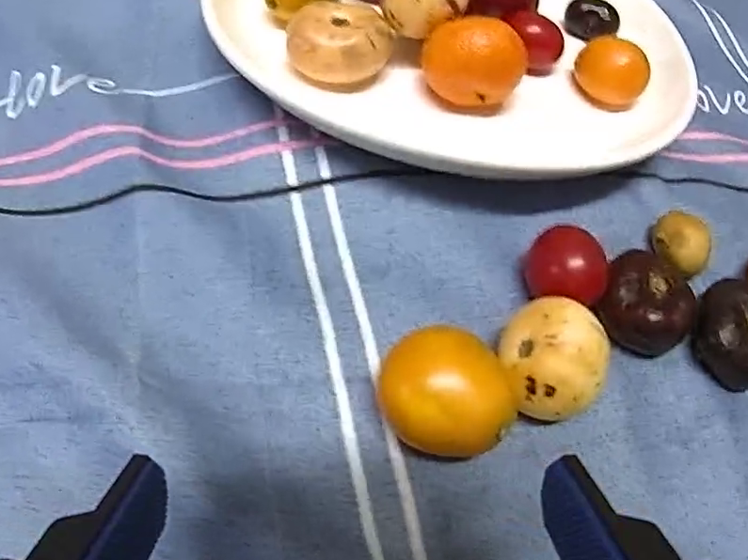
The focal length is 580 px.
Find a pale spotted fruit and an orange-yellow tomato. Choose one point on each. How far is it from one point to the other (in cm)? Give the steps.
Pale spotted fruit: at (552, 349), depth ≈ 16.5 cm
Orange-yellow tomato: at (443, 391), depth ≈ 15.7 cm
Difference across the image ≈ 3.6 cm
Depth difference = 16.5 − 15.7 = 0.8 cm
Total distance = √(difference across the image² + depth difference²) = √(3.6² + 0.8²) = 3.7 cm
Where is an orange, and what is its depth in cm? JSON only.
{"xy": [474, 60], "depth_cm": 21.7}
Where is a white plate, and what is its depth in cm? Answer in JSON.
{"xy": [548, 128], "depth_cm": 24.6}
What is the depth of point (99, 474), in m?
0.16
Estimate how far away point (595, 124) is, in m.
0.25
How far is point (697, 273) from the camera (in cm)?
21.4
